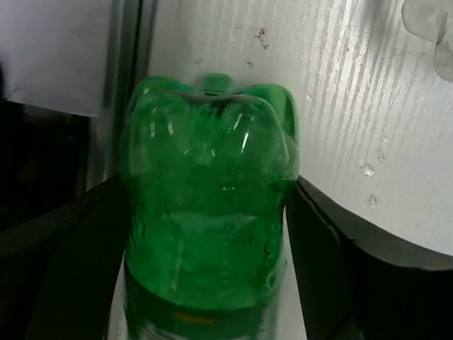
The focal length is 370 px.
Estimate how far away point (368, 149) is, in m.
0.16
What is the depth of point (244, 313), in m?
0.13
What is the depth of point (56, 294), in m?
0.08
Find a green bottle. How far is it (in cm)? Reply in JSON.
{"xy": [210, 149], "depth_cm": 11.4}
